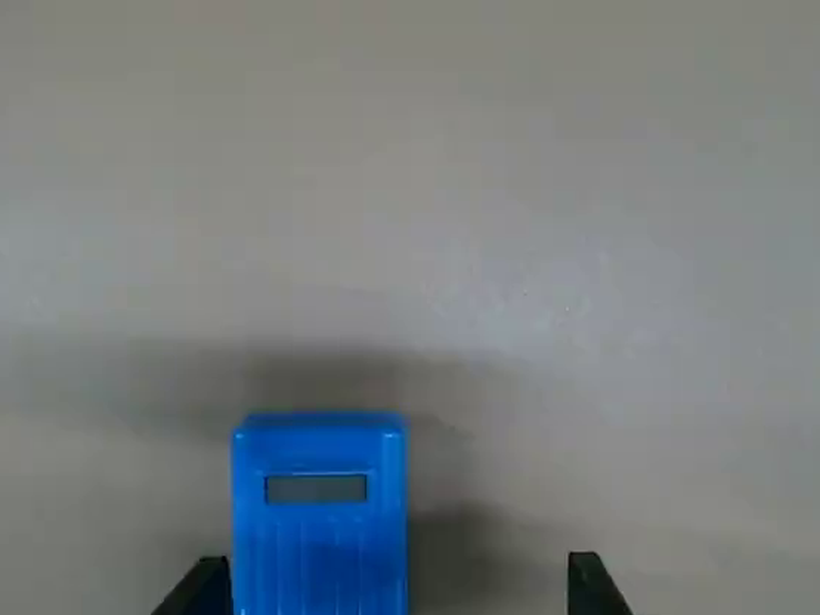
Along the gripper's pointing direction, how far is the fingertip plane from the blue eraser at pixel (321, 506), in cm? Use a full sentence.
The gripper's remaining advance to be level with the blue eraser at pixel (321, 506) is 1.5 cm.

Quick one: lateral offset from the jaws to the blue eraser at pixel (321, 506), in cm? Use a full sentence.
Measured left/right from the fingertips, the blue eraser at pixel (321, 506) sits 2.6 cm left.

